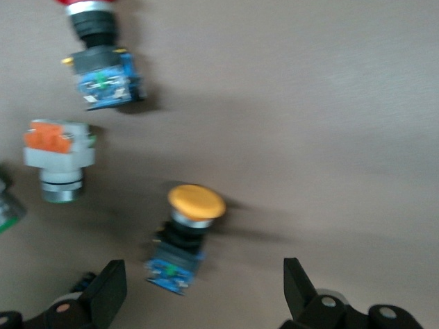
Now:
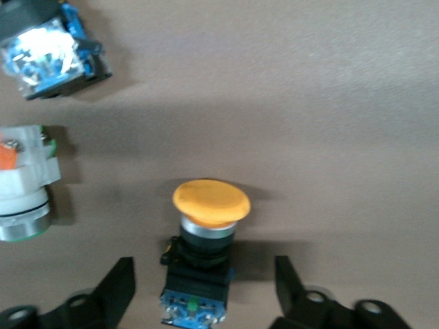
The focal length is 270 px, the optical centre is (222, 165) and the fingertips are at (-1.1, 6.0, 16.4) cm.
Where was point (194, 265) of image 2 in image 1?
[176, 243]
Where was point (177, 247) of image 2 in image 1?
[166, 229]
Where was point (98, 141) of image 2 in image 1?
[126, 143]
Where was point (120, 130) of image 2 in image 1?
[143, 139]
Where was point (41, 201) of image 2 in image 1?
[78, 178]
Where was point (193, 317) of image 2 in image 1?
[169, 280]
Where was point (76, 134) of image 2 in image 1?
[112, 135]
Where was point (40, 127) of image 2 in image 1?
[88, 126]
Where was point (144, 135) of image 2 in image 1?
[159, 145]
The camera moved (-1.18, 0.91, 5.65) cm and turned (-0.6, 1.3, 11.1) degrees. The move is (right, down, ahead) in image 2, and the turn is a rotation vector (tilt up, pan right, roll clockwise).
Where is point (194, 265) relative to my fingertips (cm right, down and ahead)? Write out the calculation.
Same point in image 1: (176, 243)
Lens distortion: small
Without the rotation = (176, 243) rotated by (0.6, -1.3, -11.1) degrees = (186, 248)
Disparity in y = 248 - 265 = -17 px
Pixels from centre = 248 - 165 = 83 px
Depth = (focal length * move down - pixels from centre * move ahead) / disparity = (270 * 0.91 - 83 * 5.65) / (-17) = (245.7 - 468.95) / (-17) = -223.25 / (-17) = 13.1 cm
Right of the camera = (x - centre x) * depth / focal length = (194 - 222) * 13.1 / 270 = -1.4 cm
Down from the camera = (y - centre y) * depth / focal length = (265 - 165) * 13.1 / 270 = 4.9 cm
Offset = (right, down, depth) - fingertips = (-1.4, 4.9, 13.1) - (-1.1, 6.0, 16.4) = (-0.3, -1.1, -3.3) cm
If I closed now, would that point be between the fingertips? maybe
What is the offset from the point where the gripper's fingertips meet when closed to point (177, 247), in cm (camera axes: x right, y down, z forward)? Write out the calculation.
Same point in image 1: (166, 229)
Lens distortion: small
Without the rotation = (166, 229) rotated by (0.6, -1.3, -11.1) degrees = (173, 236)
Disparity in y = 236 - 247 = -11 px
Pixels from centre = 236 - 165 = 71 px
Depth = (focal length * move down - pixels from centre * move ahead) / disparity = (270 * 0.91 - 71 * 5.65) / (-11) = (245.7 - 401.15) / (-11) = -155.45 / (-11) = 14.1 cm
Right of the camera = (x - centre x) * depth / focal length = (177 - 222) * 14.1 / 270 = -2.4 cm
Down from the camera = (y - centre y) * depth / focal length = (247 - 165) * 14.1 / 270 = 4.3 cm
Offset = (right, down, depth) - fingertips = (-2.4, 4.3, 14.1) - (-1.1, 6.0, 16.4) = (-1.3, -1.7, -2.3) cm
If I closed now, would that point be between the fingertips? no
